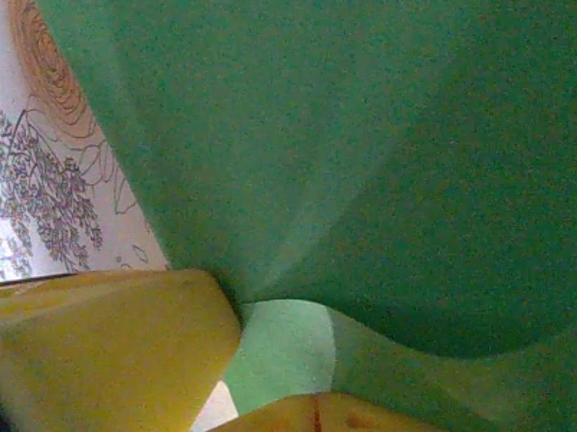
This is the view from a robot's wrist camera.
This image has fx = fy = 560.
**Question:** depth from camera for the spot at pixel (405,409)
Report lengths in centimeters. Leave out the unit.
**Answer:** 7.8

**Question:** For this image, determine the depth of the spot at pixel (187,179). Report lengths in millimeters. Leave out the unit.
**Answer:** 98

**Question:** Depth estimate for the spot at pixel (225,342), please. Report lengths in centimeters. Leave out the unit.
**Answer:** 9.8

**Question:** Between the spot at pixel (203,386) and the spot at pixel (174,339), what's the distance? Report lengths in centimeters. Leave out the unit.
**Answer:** 0.9

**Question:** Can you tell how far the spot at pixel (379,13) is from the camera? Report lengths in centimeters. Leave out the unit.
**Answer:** 5.9

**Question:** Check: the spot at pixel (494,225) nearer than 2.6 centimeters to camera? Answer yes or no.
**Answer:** no

